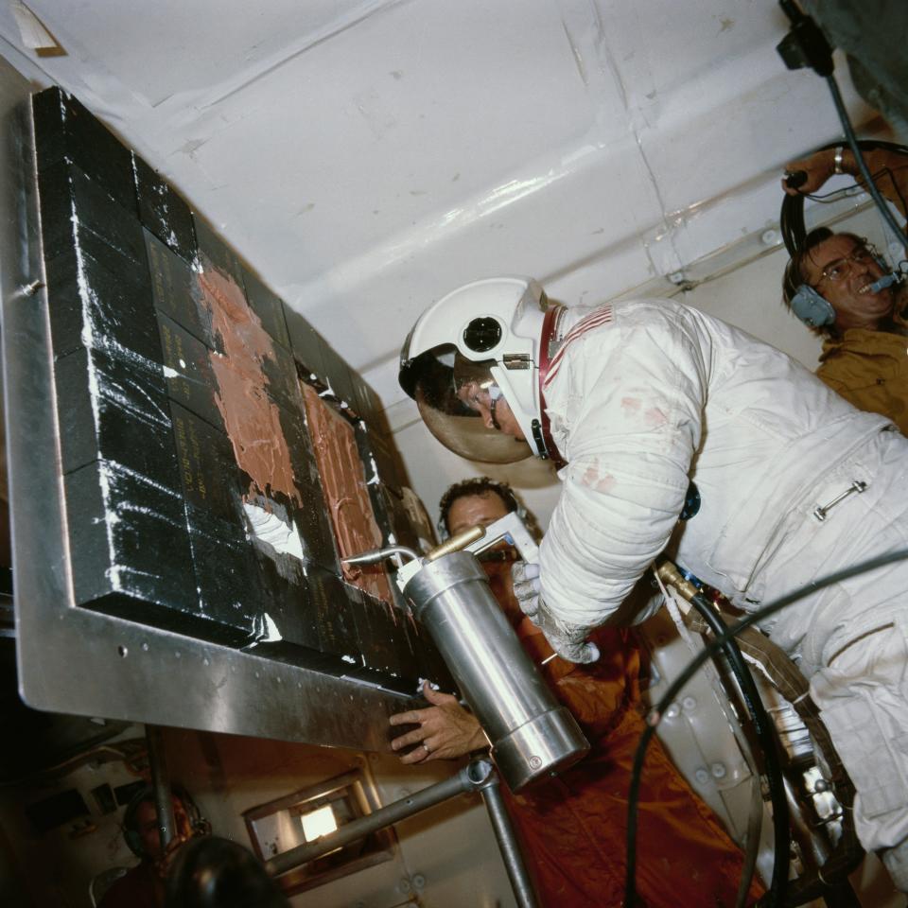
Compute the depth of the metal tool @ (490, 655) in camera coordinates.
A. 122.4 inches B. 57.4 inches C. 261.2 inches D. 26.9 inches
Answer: B.
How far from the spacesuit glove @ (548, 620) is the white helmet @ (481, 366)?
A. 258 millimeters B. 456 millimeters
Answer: B.
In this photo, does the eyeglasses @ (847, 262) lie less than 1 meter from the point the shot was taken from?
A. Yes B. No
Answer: B.
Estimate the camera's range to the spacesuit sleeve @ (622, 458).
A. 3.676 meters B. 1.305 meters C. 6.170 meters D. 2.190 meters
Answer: B.
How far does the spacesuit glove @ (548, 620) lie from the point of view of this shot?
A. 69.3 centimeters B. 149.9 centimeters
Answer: B.
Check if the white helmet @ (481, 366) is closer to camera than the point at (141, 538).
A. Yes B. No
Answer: B.
